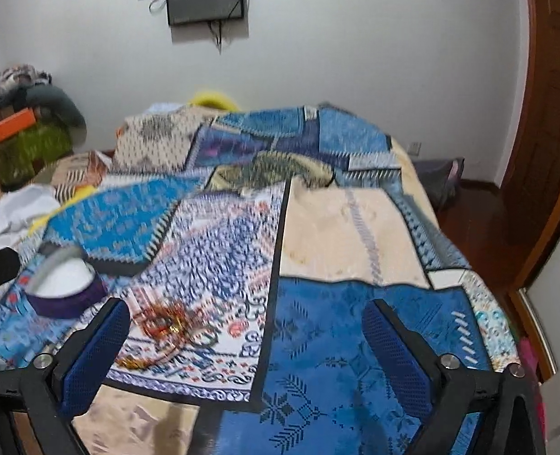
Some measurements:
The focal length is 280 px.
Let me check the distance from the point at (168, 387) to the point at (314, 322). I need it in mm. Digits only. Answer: 119
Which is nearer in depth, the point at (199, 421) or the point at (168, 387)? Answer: point at (199, 421)
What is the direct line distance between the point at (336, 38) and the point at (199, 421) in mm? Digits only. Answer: 1584
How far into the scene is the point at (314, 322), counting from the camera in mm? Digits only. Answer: 211
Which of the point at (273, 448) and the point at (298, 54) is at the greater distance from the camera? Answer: point at (298, 54)
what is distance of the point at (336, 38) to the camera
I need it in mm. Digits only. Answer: 1210
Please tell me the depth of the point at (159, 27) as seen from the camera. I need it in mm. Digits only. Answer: 1122
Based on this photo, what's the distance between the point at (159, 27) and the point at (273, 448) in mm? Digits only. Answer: 1689
